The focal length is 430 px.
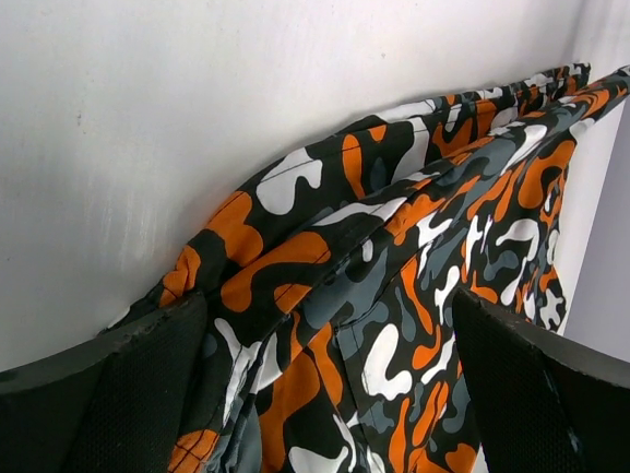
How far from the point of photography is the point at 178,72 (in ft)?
0.435

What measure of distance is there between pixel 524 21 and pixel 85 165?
30.2 cm

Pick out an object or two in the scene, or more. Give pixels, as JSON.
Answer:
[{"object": "cloth", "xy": [414, 233]}]

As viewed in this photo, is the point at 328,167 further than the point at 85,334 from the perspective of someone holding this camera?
Yes

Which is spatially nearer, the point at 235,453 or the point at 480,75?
the point at 235,453

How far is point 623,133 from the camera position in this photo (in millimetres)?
712

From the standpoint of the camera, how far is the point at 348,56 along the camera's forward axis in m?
0.183

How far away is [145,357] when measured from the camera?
106mm

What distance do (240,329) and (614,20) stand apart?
543 millimetres

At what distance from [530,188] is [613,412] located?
0.949ft

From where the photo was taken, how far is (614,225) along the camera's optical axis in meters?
0.710

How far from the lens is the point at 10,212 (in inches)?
4.37

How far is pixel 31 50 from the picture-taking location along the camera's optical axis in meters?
0.107

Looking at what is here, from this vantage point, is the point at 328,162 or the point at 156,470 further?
the point at 328,162

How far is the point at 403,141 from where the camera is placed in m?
0.200

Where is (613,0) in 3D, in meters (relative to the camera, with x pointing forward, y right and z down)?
(0.449, 0.310, -0.245)

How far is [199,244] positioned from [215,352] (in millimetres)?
35

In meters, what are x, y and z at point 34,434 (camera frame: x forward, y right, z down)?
(0.067, -0.042, 0.030)
